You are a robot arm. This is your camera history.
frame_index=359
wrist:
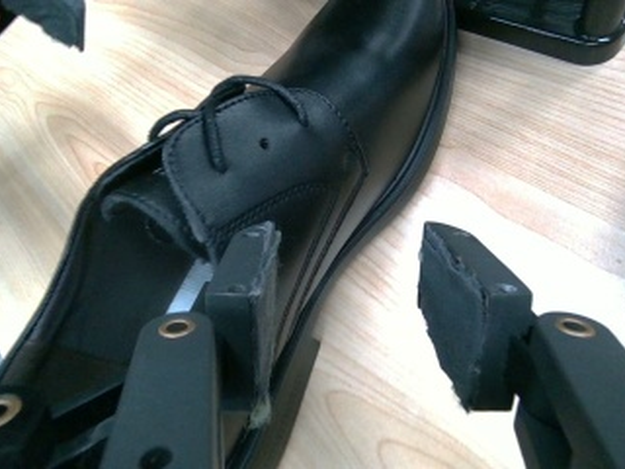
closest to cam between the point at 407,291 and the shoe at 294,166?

shoe at 294,166

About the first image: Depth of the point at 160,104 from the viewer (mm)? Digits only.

303

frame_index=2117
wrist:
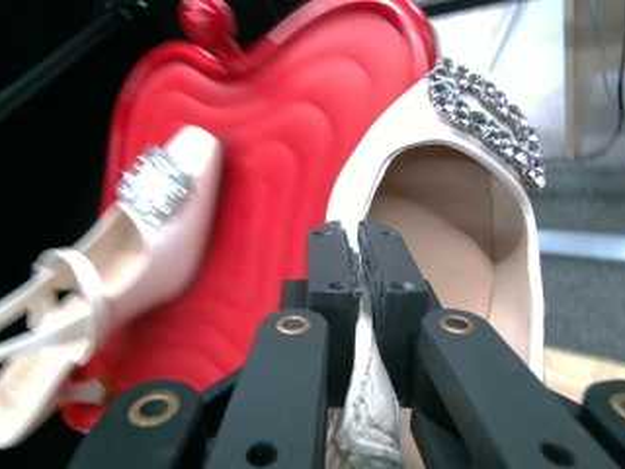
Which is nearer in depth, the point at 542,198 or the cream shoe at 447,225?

cream shoe at 447,225

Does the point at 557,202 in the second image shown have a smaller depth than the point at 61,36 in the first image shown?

nope

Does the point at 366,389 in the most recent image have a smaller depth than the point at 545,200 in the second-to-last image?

yep

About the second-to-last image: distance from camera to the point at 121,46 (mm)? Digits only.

349

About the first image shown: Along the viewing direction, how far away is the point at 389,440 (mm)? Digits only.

172

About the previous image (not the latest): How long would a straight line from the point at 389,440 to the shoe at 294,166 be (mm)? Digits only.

116

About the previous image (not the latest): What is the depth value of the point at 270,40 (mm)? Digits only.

288

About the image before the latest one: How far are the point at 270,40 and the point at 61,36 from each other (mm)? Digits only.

137

